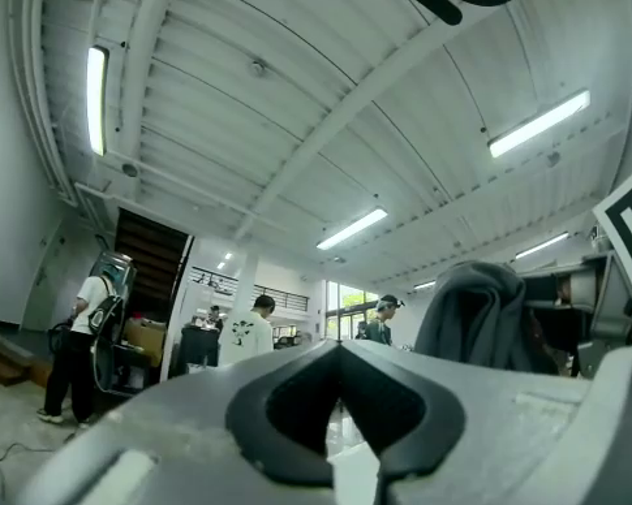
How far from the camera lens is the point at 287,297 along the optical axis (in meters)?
5.125

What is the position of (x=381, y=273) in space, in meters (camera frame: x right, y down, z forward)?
(1.521, 0.519, 4.429)

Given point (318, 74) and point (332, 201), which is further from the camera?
point (332, 201)

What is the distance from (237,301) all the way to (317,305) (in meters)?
2.793

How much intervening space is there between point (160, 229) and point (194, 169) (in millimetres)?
1578

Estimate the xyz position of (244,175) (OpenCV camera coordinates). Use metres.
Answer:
(-0.828, -0.870, 2.083)

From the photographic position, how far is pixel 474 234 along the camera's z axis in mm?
2793

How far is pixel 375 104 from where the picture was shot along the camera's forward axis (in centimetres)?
128.7

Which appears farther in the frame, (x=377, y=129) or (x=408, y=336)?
(x=408, y=336)

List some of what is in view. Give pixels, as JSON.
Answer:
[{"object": "cloth", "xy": [478, 313]}]

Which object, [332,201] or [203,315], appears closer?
[332,201]

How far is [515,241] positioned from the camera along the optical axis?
2.551 metres

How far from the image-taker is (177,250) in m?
3.150

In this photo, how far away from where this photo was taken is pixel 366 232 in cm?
297.4

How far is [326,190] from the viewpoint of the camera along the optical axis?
2236 mm

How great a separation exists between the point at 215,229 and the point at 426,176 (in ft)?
9.827

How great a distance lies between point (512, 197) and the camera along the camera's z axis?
1.890 m

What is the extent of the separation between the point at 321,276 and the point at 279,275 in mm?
1818
